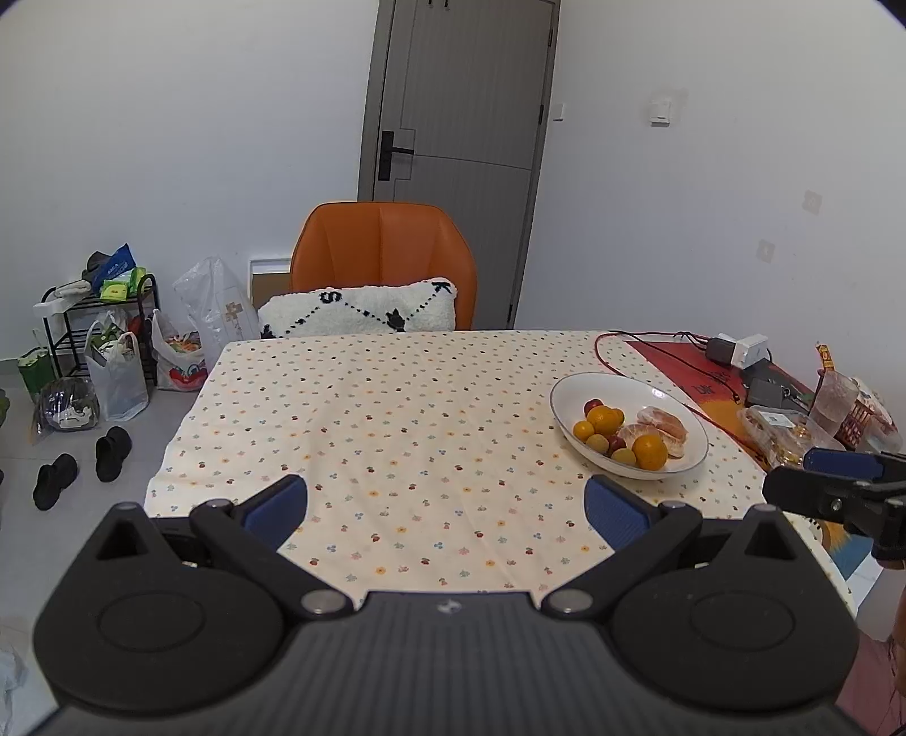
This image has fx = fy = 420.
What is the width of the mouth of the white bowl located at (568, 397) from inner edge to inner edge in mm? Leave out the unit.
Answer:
188
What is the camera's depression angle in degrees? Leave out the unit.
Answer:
28
